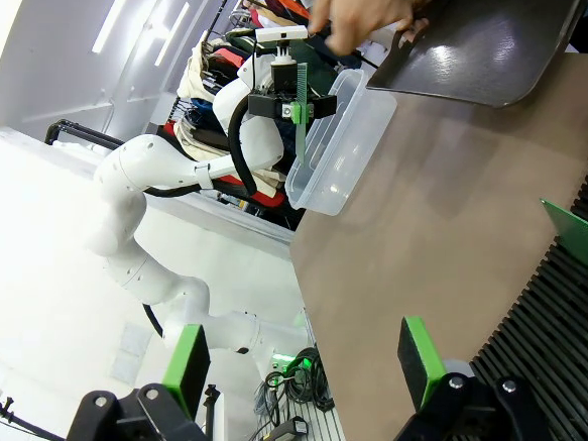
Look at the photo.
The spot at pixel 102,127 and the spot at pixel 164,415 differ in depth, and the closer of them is the spot at pixel 164,415.
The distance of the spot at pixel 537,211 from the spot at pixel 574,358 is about 0.16 m.
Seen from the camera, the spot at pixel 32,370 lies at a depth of 2.11 m.
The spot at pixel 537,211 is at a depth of 0.32 m.
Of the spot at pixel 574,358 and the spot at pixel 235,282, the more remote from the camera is the spot at pixel 235,282.
